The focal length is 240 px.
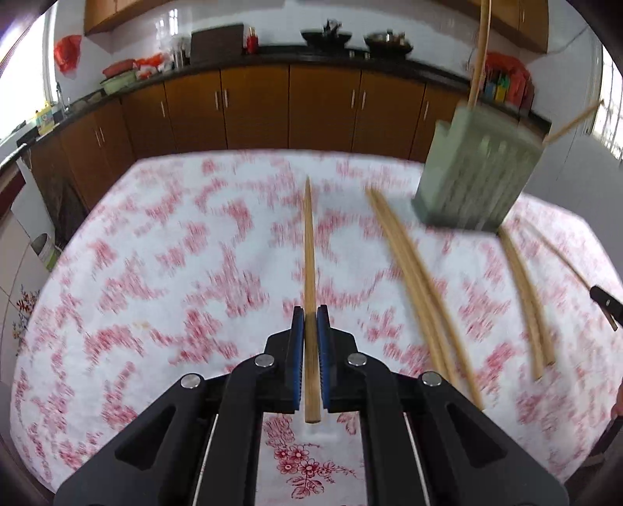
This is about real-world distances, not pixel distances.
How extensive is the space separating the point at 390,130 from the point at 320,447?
145.7 centimetres

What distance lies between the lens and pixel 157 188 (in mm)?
275

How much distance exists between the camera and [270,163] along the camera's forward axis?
0.312 meters

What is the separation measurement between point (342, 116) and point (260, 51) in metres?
0.850

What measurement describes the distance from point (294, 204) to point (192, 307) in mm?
150

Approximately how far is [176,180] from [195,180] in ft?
0.104

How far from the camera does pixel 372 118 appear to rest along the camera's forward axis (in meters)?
1.172

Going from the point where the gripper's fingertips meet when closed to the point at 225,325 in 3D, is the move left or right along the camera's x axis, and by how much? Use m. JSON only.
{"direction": "left", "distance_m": 0.061}

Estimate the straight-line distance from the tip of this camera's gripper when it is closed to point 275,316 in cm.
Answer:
4.8

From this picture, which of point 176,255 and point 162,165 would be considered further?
point 162,165

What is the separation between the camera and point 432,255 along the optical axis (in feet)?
0.718

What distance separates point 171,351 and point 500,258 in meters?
0.343

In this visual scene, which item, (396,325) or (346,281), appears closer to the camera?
(396,325)

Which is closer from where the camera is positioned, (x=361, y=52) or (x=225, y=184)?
(x=225, y=184)

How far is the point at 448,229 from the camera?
0.249m

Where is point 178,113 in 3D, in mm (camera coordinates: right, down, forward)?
(-794, -835, 1097)

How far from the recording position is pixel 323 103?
111.9cm

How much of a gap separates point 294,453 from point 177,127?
5.265ft

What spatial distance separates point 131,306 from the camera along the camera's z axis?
0.518 feet

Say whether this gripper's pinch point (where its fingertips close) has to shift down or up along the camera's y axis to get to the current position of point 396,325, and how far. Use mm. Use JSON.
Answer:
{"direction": "down", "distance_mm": 20}

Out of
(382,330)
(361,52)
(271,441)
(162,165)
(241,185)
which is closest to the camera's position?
(271,441)

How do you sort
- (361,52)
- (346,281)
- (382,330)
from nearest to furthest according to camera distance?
1. (382,330)
2. (346,281)
3. (361,52)

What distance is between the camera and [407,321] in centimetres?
17.1

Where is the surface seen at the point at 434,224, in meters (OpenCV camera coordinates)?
(0.141, -0.032, 0.248)

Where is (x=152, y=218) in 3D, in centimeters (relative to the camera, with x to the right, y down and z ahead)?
(-18.4, -4.0, 23.3)

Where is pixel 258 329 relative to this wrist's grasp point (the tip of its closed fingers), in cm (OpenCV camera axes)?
(-3.7, 1.9, 3.0)

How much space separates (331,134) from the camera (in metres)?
1.261
